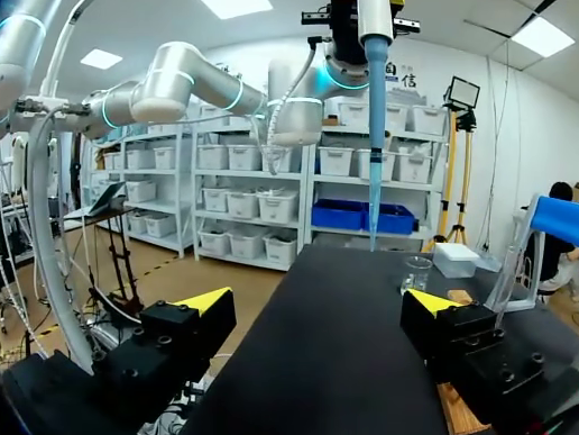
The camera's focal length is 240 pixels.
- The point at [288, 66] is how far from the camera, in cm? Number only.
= 36
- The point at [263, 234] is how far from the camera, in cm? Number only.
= 234
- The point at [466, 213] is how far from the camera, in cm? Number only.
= 204
